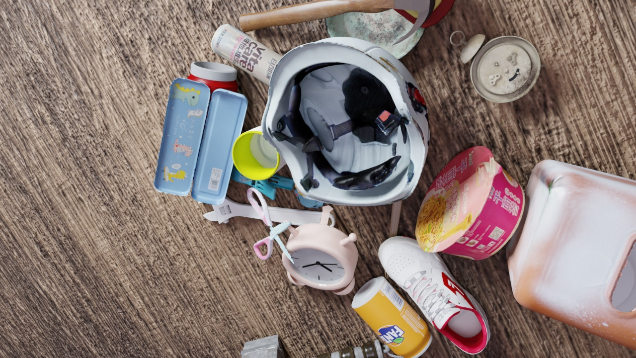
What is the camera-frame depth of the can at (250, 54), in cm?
76.2
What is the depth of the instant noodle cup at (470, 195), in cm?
69.0
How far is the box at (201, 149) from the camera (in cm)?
76.7
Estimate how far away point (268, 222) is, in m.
0.806
